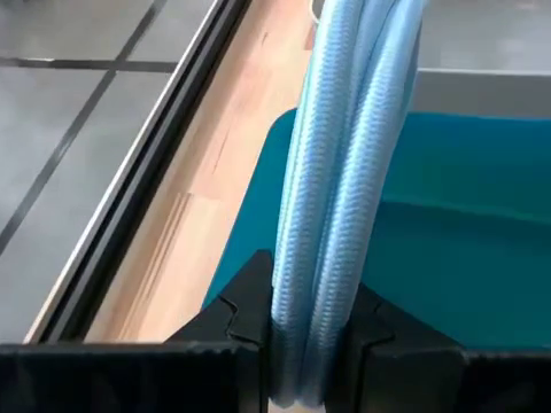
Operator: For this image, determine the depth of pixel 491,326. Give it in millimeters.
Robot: 170 mm.
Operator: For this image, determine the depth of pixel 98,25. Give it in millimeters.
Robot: 2183 mm.
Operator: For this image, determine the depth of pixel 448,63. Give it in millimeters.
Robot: 249 mm.
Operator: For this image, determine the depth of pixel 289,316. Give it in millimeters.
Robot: 70 mm.
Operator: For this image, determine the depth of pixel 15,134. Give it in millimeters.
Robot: 1906 mm.
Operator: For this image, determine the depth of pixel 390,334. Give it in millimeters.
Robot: 62 mm.
